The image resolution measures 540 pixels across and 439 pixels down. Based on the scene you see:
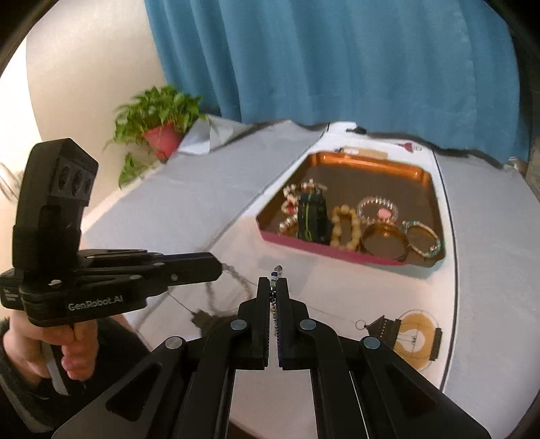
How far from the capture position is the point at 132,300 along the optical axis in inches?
3.42

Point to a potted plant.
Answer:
(158, 124)

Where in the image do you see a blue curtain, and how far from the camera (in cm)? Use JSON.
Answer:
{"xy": [337, 57], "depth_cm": 41.5}

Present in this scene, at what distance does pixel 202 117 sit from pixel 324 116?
392 millimetres

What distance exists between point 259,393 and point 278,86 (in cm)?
75.7

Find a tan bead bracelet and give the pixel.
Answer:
[345, 228]

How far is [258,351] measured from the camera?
0.068 metres

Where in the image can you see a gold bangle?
[385, 241]

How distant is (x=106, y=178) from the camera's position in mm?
626

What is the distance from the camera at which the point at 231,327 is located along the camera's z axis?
2.97 inches

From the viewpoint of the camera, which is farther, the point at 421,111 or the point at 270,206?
the point at 421,111

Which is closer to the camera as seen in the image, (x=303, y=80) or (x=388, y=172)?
(x=388, y=172)

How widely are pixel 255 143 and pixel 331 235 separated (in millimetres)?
457

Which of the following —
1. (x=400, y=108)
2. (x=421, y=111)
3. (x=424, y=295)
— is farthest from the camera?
(x=400, y=108)

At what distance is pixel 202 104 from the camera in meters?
0.692

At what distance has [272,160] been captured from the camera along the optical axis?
0.473 meters

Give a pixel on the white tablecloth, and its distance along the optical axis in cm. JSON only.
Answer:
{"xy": [354, 287], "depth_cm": 19.6}

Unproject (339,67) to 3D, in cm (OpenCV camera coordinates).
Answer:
(19.8, -45.9, 43.6)

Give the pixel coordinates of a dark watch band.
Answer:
(312,220)

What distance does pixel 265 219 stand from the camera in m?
0.298

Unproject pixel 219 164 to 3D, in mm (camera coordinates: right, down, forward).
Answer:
(-135, -172, 529)

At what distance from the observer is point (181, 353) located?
0.058m

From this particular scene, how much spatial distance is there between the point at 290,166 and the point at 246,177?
0.097 metres
